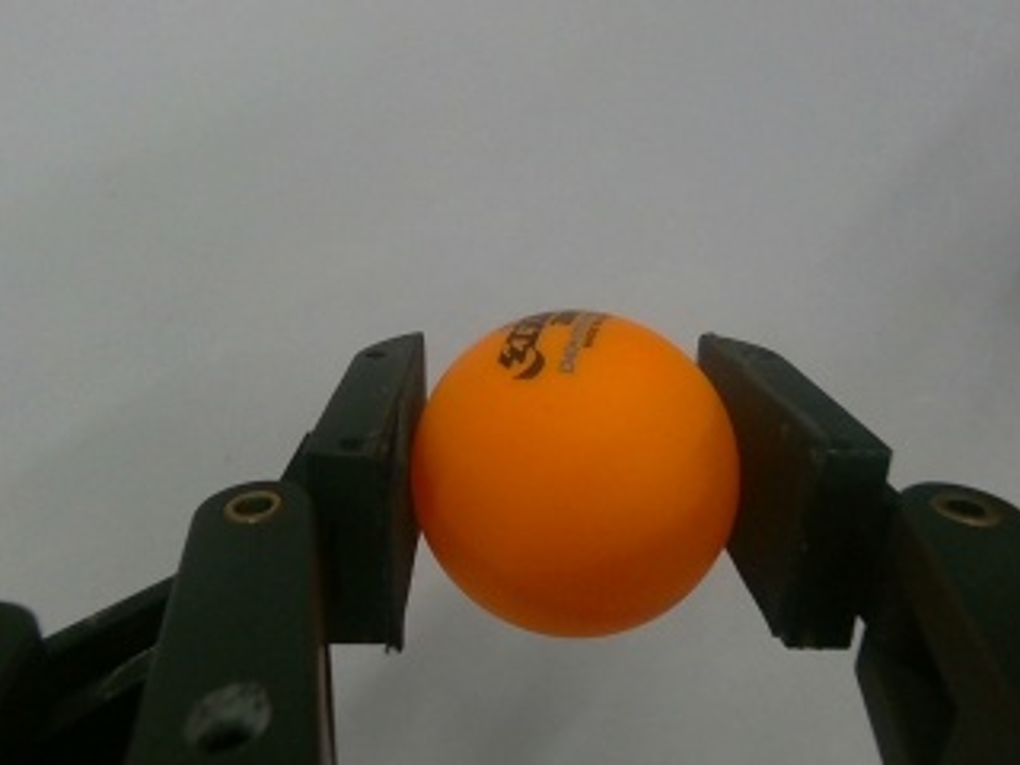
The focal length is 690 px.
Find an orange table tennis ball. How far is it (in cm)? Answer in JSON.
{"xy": [578, 460], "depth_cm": 7.7}
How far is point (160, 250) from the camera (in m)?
0.173
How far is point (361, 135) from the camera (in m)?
0.197
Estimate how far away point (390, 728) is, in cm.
14.2
